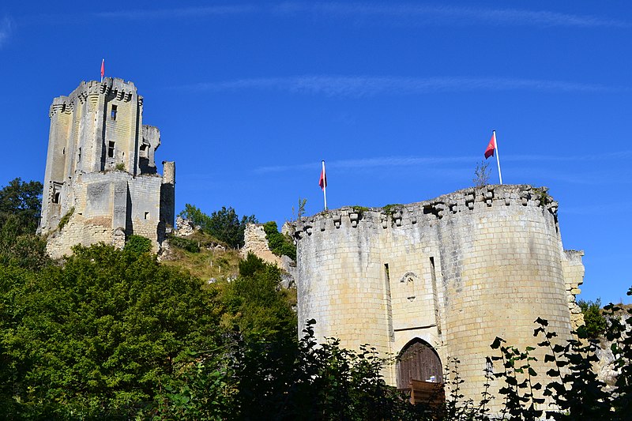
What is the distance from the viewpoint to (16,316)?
27.4 metres

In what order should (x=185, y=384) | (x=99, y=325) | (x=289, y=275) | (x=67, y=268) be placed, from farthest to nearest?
(x=289, y=275) > (x=67, y=268) > (x=99, y=325) > (x=185, y=384)

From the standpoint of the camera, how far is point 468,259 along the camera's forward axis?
802 inches

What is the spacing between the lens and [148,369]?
2298 centimetres

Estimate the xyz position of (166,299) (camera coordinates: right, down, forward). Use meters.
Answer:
(-6.00, 3.58, 27.08)

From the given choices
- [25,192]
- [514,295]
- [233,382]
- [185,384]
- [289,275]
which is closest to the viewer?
[233,382]

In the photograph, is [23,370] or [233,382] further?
[23,370]

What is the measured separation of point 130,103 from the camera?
60.8 m

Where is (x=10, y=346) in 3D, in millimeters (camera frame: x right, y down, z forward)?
(-10874, 4839, 24047)

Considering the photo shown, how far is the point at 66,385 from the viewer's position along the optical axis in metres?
22.2

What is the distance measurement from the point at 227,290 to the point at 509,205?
22723 mm

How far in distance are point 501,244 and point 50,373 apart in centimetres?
1502

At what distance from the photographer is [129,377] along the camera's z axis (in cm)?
2198

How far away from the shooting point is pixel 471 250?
20391 mm

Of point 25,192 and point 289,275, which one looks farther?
point 25,192

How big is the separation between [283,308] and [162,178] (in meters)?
23.0

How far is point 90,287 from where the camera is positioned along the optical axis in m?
25.9

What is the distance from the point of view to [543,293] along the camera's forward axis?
19344mm

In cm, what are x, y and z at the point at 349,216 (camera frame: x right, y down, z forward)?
(111, 21, 2231)

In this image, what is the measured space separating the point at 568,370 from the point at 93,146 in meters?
47.6

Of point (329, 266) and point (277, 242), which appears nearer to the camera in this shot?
point (329, 266)

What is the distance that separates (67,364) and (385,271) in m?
11.2

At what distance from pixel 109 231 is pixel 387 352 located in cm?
3509
